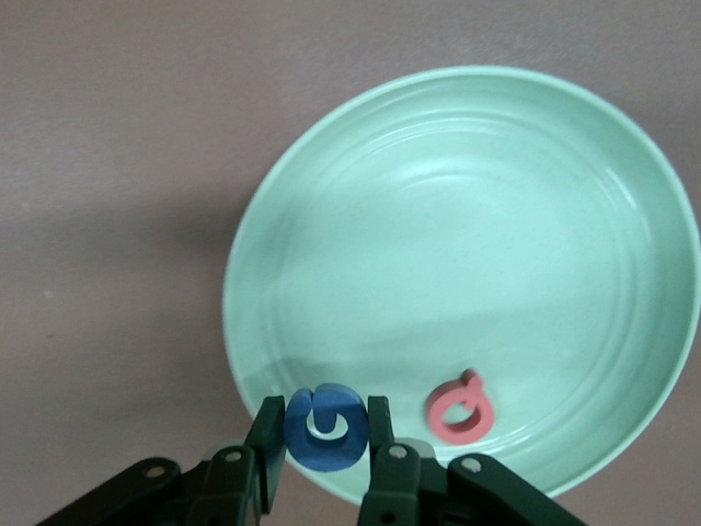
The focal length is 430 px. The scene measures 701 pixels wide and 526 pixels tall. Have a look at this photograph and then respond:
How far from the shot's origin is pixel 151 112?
0.584 feet

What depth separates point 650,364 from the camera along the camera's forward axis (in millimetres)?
187

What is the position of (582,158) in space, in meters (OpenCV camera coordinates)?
(0.096, -0.045, 0.177)

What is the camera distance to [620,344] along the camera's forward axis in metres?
0.195

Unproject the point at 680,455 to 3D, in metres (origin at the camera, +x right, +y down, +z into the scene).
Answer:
(0.172, 0.100, 0.220)

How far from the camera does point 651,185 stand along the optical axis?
168 mm

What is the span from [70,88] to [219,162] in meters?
0.067

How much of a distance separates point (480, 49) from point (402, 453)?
0.158 meters

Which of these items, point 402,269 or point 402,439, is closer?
point 402,439

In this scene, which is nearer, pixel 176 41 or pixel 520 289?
pixel 176 41

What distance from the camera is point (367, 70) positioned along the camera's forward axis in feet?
0.577

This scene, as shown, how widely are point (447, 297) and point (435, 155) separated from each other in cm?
6.4

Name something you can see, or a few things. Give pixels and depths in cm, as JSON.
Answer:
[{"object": "blue letter", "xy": [323, 429], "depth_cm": 14.7}, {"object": "red letter", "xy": [461, 402], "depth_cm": 20.4}]

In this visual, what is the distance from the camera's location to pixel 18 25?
0.556ft

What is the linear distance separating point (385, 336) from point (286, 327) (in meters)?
0.046

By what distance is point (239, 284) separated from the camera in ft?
0.568

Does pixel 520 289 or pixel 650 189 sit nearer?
pixel 650 189

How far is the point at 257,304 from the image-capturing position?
7.21 inches
